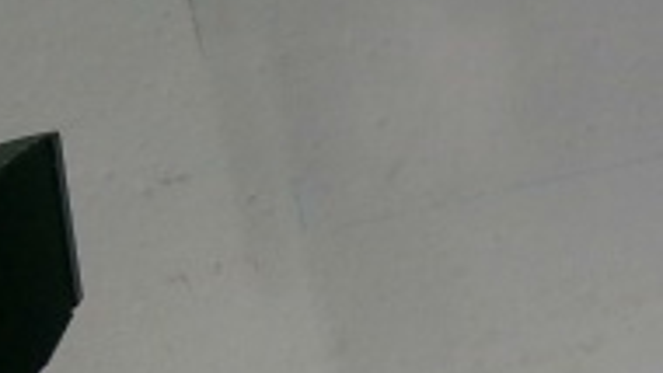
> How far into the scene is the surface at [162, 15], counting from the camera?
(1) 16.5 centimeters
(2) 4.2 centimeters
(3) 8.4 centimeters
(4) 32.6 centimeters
(1)
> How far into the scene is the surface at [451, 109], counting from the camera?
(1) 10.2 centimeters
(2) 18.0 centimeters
(2)
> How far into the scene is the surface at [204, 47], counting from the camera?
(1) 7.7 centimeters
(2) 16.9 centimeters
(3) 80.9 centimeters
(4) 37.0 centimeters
(2)
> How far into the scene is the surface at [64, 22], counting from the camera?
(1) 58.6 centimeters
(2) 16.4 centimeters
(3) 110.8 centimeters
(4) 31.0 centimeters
(2)
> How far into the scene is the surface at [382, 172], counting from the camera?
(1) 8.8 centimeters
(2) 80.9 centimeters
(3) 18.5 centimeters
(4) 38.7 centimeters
(3)
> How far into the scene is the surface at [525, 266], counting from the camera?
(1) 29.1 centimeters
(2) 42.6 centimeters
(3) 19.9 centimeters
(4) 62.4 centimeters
(3)
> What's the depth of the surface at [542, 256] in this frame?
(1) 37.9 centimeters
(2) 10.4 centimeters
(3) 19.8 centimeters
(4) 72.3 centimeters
(3)
